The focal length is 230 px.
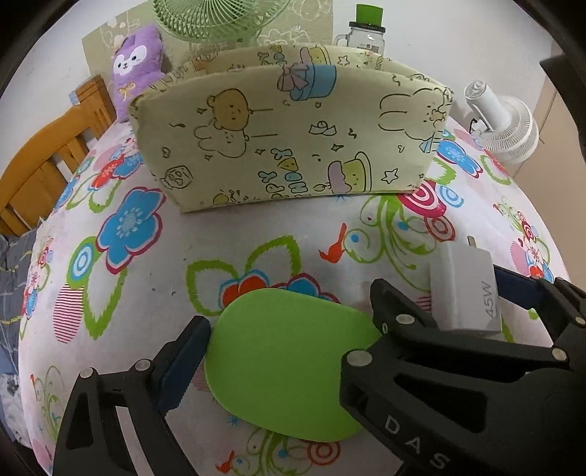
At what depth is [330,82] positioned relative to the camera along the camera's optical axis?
0.084 metres

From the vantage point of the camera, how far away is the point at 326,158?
128 millimetres

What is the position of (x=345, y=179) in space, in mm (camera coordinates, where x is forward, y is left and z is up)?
(145, -34, 52)

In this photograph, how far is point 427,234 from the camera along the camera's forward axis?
14.9 centimetres

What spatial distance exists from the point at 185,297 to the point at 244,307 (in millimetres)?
46

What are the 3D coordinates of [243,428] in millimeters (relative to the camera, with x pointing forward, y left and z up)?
(90, 27, -90)

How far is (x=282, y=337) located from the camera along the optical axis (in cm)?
10.3

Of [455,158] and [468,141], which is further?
[468,141]

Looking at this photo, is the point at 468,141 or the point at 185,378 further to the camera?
the point at 468,141

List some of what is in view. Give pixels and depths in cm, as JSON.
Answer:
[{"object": "flowered tablecloth", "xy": [153, 292], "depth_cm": 12.9}]

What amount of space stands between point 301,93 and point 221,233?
0.341 feet

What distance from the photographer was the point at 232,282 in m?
0.133

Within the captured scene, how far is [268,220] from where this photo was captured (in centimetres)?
15.5

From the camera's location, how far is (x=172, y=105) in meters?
0.081

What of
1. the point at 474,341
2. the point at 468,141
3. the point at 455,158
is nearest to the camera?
the point at 474,341

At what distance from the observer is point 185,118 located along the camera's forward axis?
0.090m

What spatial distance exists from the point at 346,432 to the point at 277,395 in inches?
1.58

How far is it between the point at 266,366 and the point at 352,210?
0.396 feet
